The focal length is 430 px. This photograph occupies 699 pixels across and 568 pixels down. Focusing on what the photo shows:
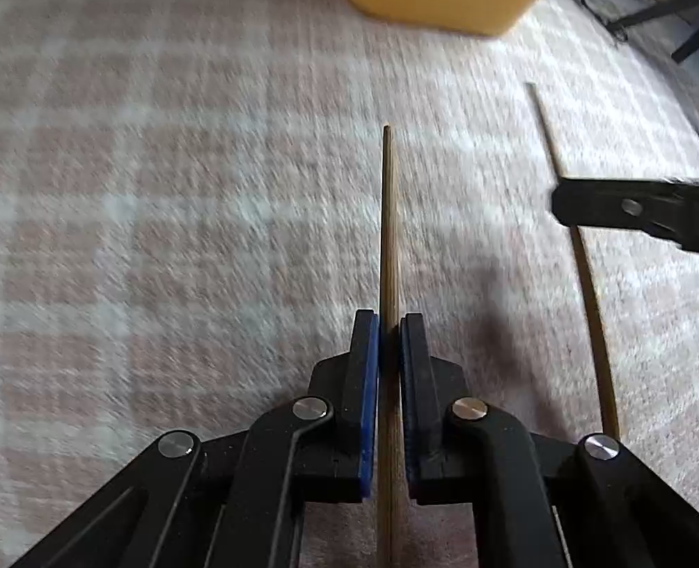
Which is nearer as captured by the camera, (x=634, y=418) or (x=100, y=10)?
(x=100, y=10)

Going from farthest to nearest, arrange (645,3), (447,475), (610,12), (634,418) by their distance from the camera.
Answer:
(645,3), (610,12), (634,418), (447,475)

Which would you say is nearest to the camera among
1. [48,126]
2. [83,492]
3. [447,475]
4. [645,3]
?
[447,475]

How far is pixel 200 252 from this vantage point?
0.141 meters

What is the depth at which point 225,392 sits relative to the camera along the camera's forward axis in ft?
0.429

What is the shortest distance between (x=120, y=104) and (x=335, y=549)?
7.17 inches

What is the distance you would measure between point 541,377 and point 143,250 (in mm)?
161

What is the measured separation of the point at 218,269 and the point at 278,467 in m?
0.088

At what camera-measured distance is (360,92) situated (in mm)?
181

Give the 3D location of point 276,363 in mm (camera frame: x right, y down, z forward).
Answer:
(-24, 26, 139)

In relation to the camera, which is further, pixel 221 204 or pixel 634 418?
pixel 634 418

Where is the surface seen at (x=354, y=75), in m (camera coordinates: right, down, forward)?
(0.001, -0.096, 0.183)

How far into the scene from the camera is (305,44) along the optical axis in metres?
0.180

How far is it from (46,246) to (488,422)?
0.145 m

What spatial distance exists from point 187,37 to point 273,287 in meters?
0.122

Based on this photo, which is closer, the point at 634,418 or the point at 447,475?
the point at 447,475

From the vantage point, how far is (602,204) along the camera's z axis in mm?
137

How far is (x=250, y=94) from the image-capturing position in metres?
0.164

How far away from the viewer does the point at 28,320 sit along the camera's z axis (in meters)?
0.115

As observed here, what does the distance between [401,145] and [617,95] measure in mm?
213

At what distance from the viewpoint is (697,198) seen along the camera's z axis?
96 millimetres

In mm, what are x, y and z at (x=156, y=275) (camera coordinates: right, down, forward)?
(-65, -1, 134)

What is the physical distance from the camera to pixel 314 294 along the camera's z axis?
14.9 cm
